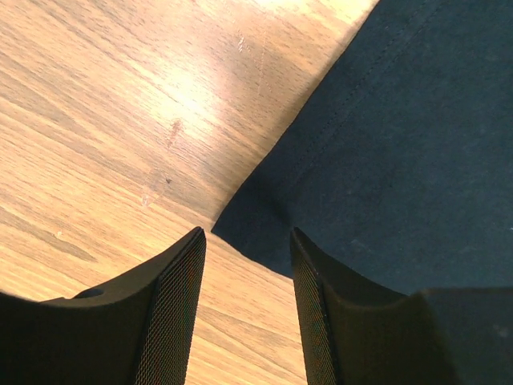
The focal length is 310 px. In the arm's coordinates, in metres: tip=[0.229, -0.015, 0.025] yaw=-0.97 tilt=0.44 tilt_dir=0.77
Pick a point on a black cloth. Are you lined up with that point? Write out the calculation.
Black cloth: pixel (390, 168)
Going straight down, the gripper lands at: (250, 214)
Error right in the picture ≈ 0.067 m
Error up in the picture ≈ 0.028 m
Picture right, in the arm's axes = (cos(yaw), sin(yaw)) = (cos(-0.97), sin(-0.97)) = (0.565, -0.825)
Picture up, in the arm's axes = (-sin(yaw), cos(yaw)) = (0.825, 0.565)
Move = error right × picture right + error up × picture up = 0.067 × (0.565, -0.825) + 0.028 × (0.825, 0.565) = (0.061, -0.039) m
Goal = tip + move = (0.229, -0.015) + (0.061, -0.039) = (0.290, -0.054) m
Distance to move = √(0.061² + (-0.039)²) = 0.072 m
Lined up (within 0.02 m)? 0.072 ≥ 0.02, so no
